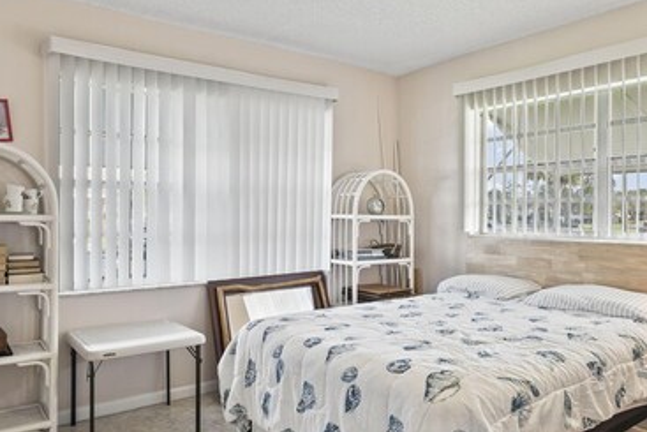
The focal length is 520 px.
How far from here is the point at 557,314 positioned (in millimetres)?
3013

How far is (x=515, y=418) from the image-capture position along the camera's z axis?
1815 millimetres

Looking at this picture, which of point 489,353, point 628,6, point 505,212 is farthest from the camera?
point 505,212

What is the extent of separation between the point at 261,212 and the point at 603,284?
2.50 metres

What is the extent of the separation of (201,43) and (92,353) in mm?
2294

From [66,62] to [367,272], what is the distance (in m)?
2.97

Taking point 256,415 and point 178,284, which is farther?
point 178,284

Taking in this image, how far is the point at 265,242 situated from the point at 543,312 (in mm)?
2117

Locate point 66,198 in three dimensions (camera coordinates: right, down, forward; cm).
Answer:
(-161, -11, 332)

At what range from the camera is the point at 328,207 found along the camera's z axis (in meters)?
4.52

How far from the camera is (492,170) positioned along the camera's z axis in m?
4.25

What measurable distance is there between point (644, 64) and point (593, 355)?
6.75 ft

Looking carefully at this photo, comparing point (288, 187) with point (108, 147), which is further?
point (288, 187)

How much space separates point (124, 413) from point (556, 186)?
339 centimetres

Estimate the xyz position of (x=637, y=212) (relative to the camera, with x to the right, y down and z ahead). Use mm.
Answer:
(2020, -22, 3295)

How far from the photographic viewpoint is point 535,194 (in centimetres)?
391

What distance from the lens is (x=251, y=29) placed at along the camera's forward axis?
3876mm

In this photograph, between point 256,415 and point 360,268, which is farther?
point 360,268

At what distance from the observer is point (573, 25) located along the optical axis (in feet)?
12.0

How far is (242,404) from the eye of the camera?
105 inches

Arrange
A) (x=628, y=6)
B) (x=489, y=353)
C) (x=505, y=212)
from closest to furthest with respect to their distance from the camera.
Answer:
1. (x=489, y=353)
2. (x=628, y=6)
3. (x=505, y=212)

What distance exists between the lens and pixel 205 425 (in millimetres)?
3279

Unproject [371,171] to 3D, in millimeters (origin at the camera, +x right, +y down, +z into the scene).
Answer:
(440, -401, 4748)
